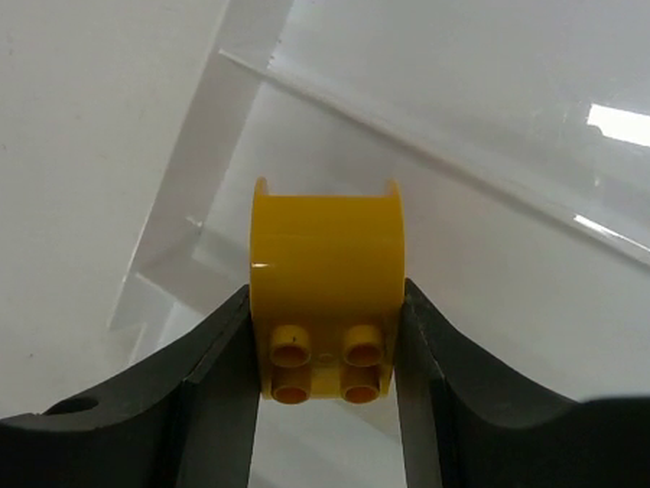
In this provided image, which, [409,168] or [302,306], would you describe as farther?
[409,168]

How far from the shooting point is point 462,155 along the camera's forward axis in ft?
0.593

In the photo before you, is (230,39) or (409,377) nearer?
(409,377)

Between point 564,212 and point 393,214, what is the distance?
0.254 ft

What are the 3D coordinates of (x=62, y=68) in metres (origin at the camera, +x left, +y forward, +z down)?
(0.109, 0.237, -0.073)

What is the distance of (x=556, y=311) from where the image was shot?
0.584 ft

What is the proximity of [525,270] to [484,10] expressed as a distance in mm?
83

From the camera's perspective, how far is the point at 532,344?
7.17 inches

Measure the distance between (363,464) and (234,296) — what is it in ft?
0.362

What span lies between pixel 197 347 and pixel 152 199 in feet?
0.470

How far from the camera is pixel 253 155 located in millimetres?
209

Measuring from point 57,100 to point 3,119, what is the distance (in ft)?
0.104

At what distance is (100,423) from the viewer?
63mm

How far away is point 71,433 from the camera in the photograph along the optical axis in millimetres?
47

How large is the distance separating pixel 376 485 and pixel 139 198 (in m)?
0.143

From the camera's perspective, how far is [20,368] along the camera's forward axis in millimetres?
270

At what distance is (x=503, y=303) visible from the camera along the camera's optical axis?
0.603ft

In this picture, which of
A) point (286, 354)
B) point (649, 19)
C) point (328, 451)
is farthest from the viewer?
point (328, 451)

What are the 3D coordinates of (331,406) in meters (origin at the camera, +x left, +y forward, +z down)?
(-0.003, 0.212, 0.059)

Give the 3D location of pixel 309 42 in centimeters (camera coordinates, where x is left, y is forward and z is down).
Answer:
(0.5, 19.4, -6.9)

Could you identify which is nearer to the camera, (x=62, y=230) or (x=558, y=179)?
(x=558, y=179)

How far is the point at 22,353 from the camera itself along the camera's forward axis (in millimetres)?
268

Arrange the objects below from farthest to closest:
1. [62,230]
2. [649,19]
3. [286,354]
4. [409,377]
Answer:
[62,230] > [649,19] > [286,354] > [409,377]
